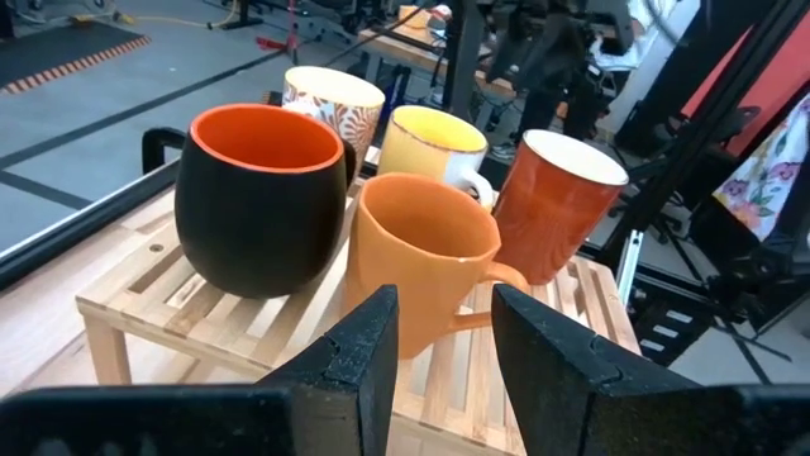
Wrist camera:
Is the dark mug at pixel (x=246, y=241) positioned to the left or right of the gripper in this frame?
The dark mug at pixel (x=246, y=241)? left.
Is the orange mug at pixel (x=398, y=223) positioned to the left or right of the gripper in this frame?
The orange mug at pixel (x=398, y=223)? left.
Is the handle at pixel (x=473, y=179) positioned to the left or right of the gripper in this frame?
The handle at pixel (x=473, y=179)? right.
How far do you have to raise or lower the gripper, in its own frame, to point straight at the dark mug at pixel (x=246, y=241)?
Go 3.0 cm down.
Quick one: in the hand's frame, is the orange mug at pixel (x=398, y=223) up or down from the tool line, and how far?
Move the gripper 3.2 cm down.
